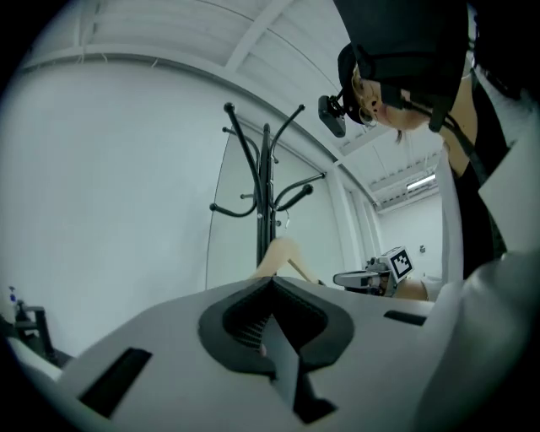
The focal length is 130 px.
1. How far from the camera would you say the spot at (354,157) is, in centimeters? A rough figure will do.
200 centimeters
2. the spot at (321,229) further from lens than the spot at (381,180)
no
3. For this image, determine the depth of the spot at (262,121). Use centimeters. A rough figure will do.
122 centimeters
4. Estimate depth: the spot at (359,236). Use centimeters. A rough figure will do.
214 centimeters
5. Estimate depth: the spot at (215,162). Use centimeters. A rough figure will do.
67 centimeters
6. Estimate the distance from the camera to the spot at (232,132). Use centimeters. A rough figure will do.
44 centimeters
